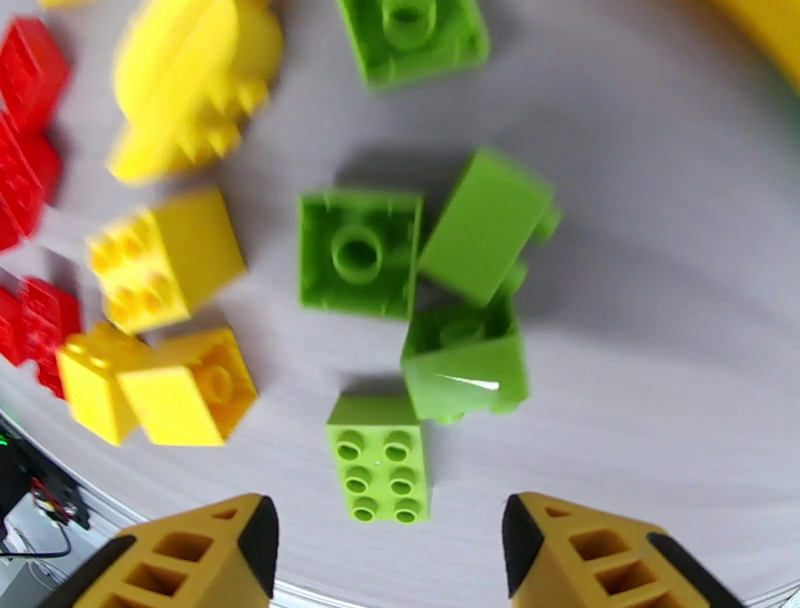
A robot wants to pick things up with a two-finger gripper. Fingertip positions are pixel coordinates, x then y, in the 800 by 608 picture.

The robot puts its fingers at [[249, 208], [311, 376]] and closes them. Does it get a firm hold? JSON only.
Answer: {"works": false, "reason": "slips"}

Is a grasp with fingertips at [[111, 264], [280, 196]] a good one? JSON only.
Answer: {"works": true}

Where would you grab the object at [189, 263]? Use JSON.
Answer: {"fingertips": [[103, 222], [302, 284]]}

